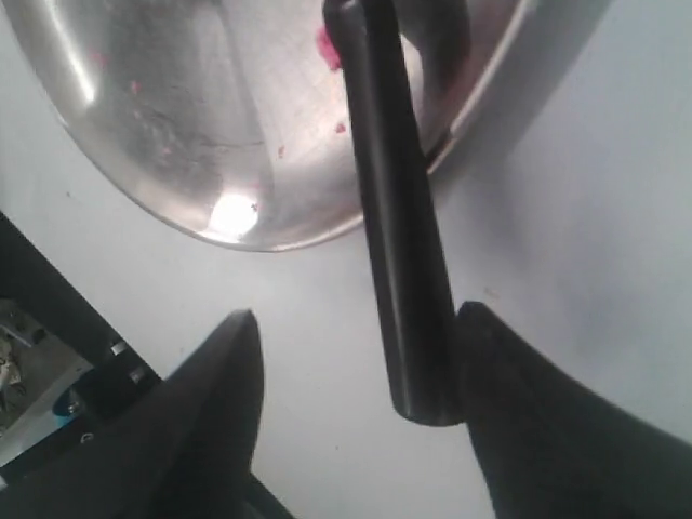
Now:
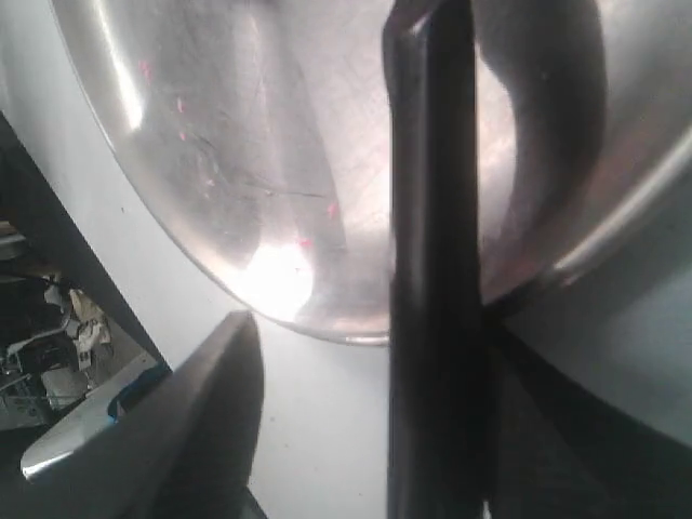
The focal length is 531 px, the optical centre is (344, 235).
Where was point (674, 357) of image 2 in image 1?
[509, 222]
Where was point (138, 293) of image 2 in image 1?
[95, 278]
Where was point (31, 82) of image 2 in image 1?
out of view
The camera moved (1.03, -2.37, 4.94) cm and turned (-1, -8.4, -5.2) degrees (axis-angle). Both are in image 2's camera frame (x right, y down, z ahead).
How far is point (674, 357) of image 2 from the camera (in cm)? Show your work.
Same point in image 1: (509, 222)
Lens distortion: small
Without the rotation = (509, 222) rotated by (1, 8.4, 5.2) degrees = (600, 231)
Parallax in y = 231 - 357 = -126 px
Pixels from centre = 231 - 235 = -4 px
Depth = (focal length * move down - pixels from centre * move ahead) / parallax = (531 * (-2.37) - (-4) * 4.94) / (-126) = (-1258.47 - (-19.76)) / (-126) = -1238.71 / (-126) = 9.8 cm
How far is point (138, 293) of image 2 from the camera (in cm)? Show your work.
Same point in image 1: (95, 278)
Lens distortion: small
Without the rotation = (95, 278) rotated by (1, 8.4, 5.2) degrees = (182, 249)
Parallax in x = 182 - 138 = 44 px
Pixels from centre = 182 - 344 = -162 px
Depth = (focal length * move right - pixels from centre * move ahead) / parallax = (531 * 1.03 - (-162) * 4.94) / 44 = (546.93 - (-800.28)) / 44 = 1347.21 / 44 = 30.6 cm
